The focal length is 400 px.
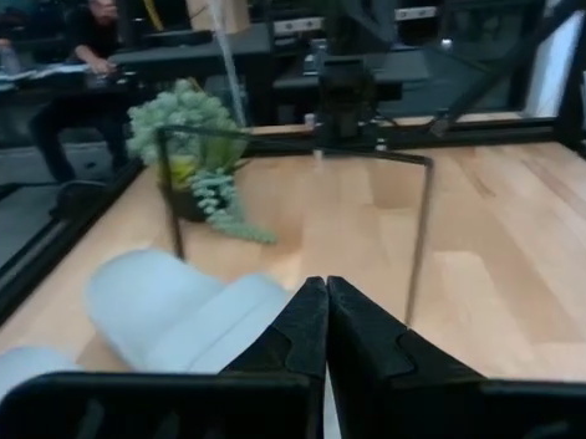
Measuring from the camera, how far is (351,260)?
0.451 meters

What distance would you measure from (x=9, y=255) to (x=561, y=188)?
2785 mm

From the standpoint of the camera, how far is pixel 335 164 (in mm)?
693

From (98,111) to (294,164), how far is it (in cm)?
199.3

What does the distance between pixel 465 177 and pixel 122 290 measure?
0.514 meters

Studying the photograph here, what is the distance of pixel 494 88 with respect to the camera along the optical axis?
26.68 inches

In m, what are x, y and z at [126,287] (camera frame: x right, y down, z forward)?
(-0.126, 0.052, 0.301)

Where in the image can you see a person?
[100, 35]

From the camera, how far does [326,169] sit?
0.680 meters

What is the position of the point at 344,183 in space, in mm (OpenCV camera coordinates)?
(79, -55, 626)

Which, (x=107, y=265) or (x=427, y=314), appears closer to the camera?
(x=107, y=265)

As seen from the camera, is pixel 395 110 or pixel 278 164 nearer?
pixel 278 164

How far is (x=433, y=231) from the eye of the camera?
48.9cm

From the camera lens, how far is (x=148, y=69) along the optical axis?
1.078 m

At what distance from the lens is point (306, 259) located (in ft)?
1.510

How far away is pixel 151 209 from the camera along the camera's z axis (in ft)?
1.963

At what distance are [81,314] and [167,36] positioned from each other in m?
0.976

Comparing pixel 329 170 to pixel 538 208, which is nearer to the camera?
pixel 538 208
